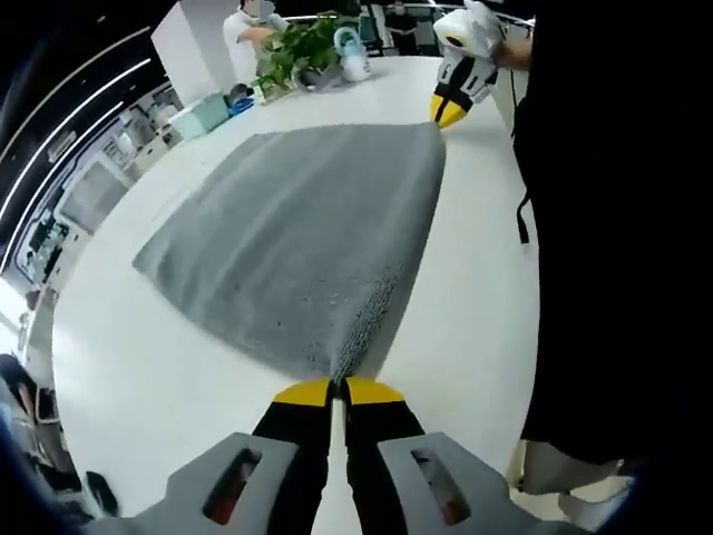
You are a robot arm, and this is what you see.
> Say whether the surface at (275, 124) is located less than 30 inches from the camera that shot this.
Yes.
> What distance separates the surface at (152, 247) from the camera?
10.3 inches.
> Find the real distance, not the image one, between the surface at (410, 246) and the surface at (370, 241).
1.2 inches.
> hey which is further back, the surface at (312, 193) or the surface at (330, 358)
The surface at (312, 193).
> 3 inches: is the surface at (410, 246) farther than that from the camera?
Yes.
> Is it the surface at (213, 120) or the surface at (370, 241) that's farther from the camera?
The surface at (213, 120).
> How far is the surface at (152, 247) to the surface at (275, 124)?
14.3 inches.
